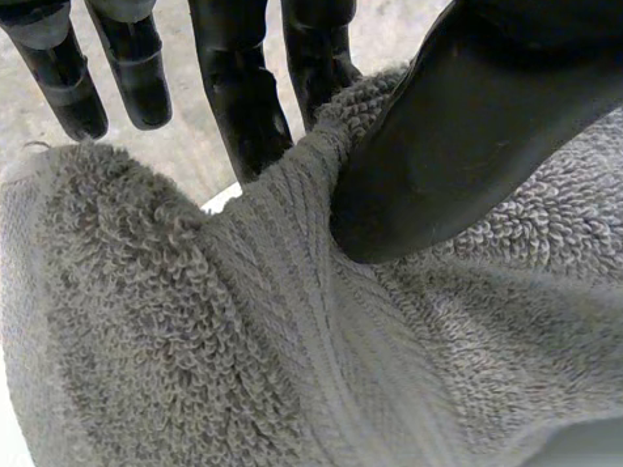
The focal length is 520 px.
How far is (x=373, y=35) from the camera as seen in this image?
2.886 ft

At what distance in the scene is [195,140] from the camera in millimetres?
718

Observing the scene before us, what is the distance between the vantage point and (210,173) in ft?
2.418

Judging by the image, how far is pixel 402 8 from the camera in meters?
0.908

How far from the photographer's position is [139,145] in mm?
672

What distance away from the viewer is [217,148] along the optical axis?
74.1 cm

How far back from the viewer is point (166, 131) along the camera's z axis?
69.3 centimetres

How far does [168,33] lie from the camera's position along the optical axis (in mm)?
676
